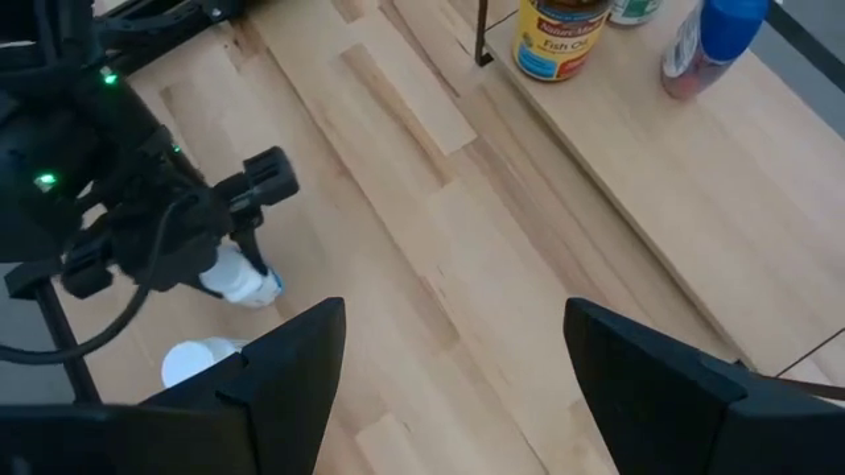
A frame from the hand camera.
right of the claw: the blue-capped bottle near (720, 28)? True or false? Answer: True
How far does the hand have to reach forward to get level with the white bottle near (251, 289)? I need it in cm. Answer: 24.1 cm
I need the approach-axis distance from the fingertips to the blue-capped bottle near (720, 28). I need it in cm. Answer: 26.8 cm
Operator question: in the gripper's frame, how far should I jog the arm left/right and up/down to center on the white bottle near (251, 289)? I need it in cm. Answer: Left 16.0 cm; down 11.8 cm
